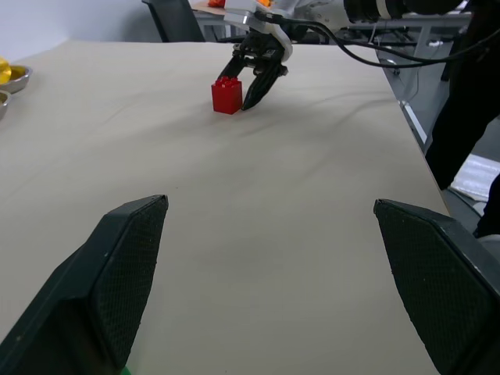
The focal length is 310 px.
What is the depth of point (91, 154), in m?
0.370
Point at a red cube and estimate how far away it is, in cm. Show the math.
Position in the image: (226, 89)
Edges: (226, 76), (228, 113)
Size in the image = √((228 − 226)² + (113 − 76)²) = 37 px
Actual size ≈ 5.0 cm
Depth = focal length × actual size / size in the image = 310 × 5.0 / 37 = 41.9 cm
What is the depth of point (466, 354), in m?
0.062
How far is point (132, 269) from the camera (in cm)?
7.2
